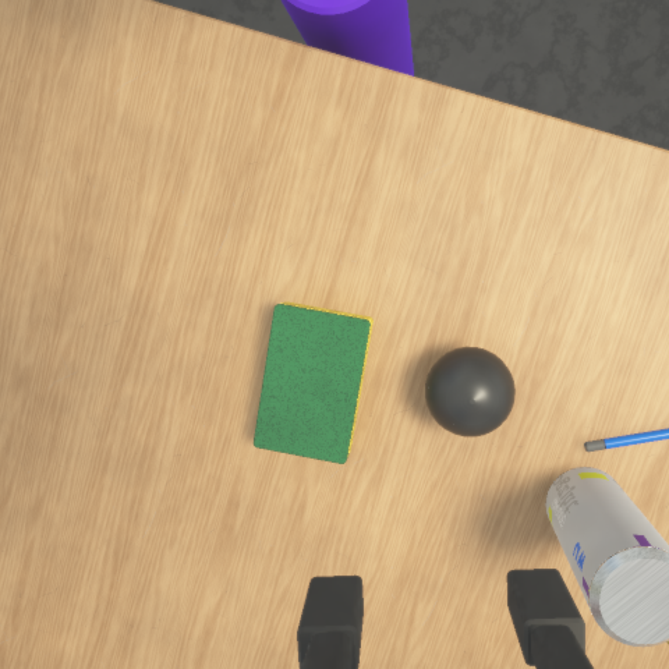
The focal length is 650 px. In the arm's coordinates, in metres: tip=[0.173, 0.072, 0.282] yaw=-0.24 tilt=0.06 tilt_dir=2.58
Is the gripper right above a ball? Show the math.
Ball: pixel (470, 392)
Going straight down, the gripper lands at: (432, 340)
Offset right in the picture ~ 0.022 m
Offset up in the picture ~ -0.024 m
Picture right, in the arm's axes = (cos(yaw), sin(yaw)) = (cos(-0.24), sin(-0.24)) = (0.971, -0.238)
Picture up, in the arm's axes = (-sin(yaw), cos(yaw)) = (0.238, 0.971)
Move = offset right * picture right + offset up * picture up = 0.022 * (0.971, -0.238) + (-0.024) * (0.238, 0.971) = (0.016, -0.029) m
New position = tip + move = (0.173, 0.072) + (0.016, -0.029) = (0.189, 0.043) m
Length of the move = sqrt(0.016**2 + (-0.029)**2) = 0.033 m
Lined up (within 0.02 m)? 0.033 >= 0.02, so no
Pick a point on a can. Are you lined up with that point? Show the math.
Can: pixel (620, 559)
Going straight down, the gripper lands at: (432, 340)
Offset right in the picture ~ 0.090 m
Offset up in the picture ~ -0.095 m
Picture right, in the arm's axes = (cos(yaw), sin(yaw)) = (cos(-0.24), sin(-0.24)) = (0.971, -0.238)
Picture up, in the arm's axes = (-sin(yaw), cos(yaw)) = (0.238, 0.971)
Move = offset right * picture right + offset up * picture up = 0.090 * (0.971, -0.238) + (-0.095) * (0.238, 0.971) = (0.065, -0.114) m
New position = tip + move = (0.173, 0.072) + (0.065, -0.114) = (0.238, -0.042) m
Length of the move = sqrt(0.065**2 + (-0.114)**2) = 0.131 m
Lined up (within 0.02 m)? 0.131 >= 0.02, so no
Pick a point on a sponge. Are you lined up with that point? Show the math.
Sponge: pixel (312, 382)
Going straight down, the gripper lands at: (432, 340)
Offset right in the picture ~ -0.079 m
Offset up in the picture ~ -0.021 m
Picture right, in the arm's axes = (cos(yaw), sin(yaw)) = (cos(-0.24), sin(-0.24)) = (0.971, -0.238)
Picture up, in the arm's axes = (-sin(yaw), cos(yaw)) = (0.238, 0.971)
Move = offset right * picture right + offset up * picture up = -0.079 * (0.971, -0.238) + (-0.021) * (0.238, 0.971) = (-0.082, -0.002) m
New position = tip + move = (0.173, 0.072) + (-0.082, -0.002) = (0.091, 0.070) m
Length of the move = sqrt((-0.082)**2 + (-0.002)**2) = 0.082 m
Lined up (within 0.02 m)? 0.082 >= 0.02, so no
